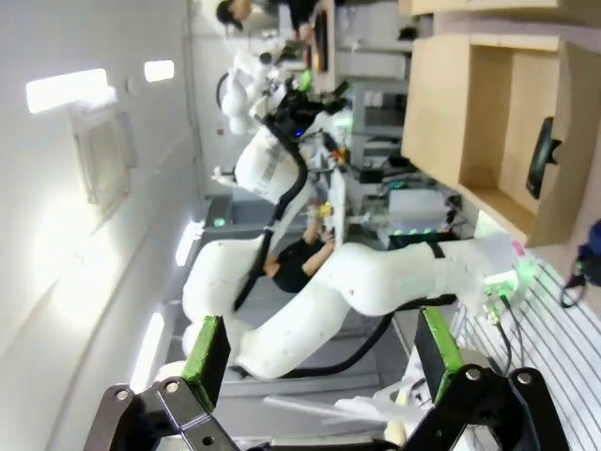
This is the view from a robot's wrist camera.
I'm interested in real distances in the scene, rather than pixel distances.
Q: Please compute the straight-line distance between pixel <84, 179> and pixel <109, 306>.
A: Around 0.99 metres
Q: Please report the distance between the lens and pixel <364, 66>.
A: Around 2.76 metres
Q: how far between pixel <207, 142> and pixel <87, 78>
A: Around 2.90 metres
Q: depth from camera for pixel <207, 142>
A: Around 4.93 metres
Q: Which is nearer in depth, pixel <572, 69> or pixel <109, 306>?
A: Pixel <572, 69>
